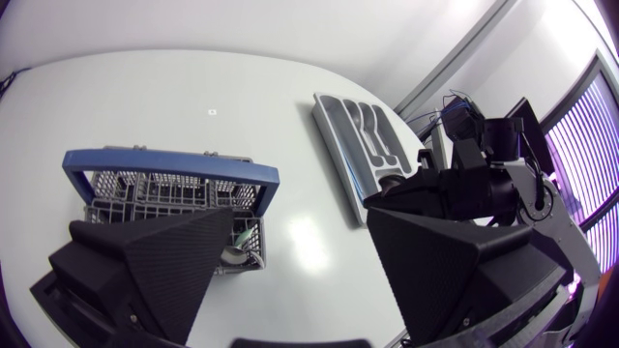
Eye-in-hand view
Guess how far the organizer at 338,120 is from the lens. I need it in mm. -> Roughly 607 mm.
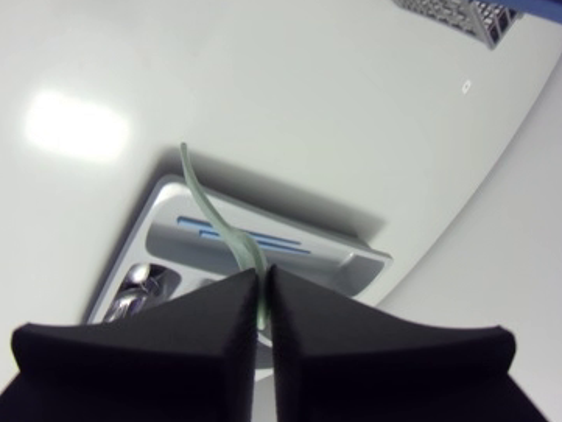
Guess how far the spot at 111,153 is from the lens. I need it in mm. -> Roughly 270 mm.
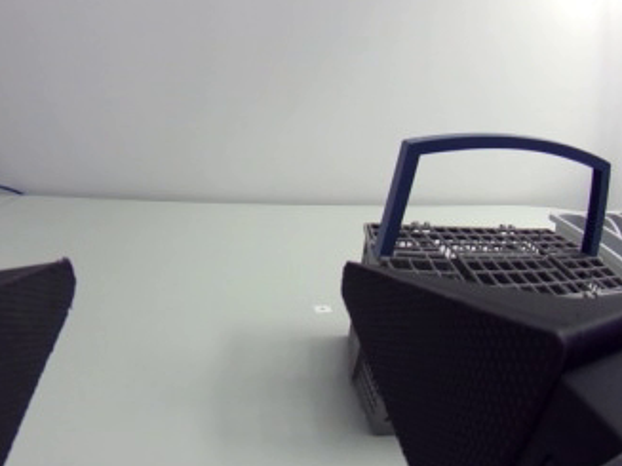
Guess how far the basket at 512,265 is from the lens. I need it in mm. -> Roughly 324 mm.
